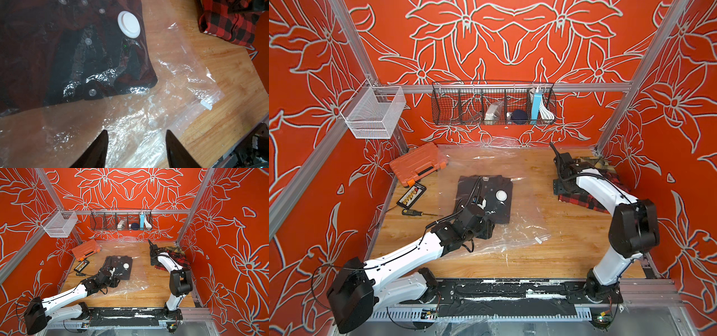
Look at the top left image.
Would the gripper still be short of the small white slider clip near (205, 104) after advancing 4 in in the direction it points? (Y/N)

Y

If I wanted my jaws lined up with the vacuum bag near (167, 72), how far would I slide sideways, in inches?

right 3.4 in

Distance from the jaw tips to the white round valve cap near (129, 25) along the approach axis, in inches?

5.7 in

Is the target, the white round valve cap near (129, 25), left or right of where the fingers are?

left

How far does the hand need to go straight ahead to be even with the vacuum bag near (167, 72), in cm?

17.2 cm

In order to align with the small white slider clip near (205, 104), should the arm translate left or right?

right

